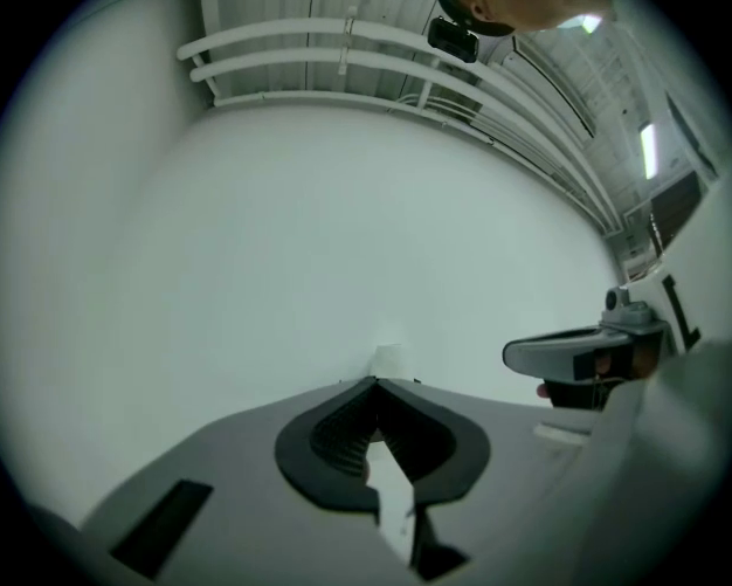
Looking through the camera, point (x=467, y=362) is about 503 millimetres away.
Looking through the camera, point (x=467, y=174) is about 790 millimetres away.
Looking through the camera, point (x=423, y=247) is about 582 millimetres away.
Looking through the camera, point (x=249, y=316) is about 419 millimetres away.
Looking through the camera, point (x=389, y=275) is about 527 millimetres away.
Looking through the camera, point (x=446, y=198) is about 687 millimetres away.
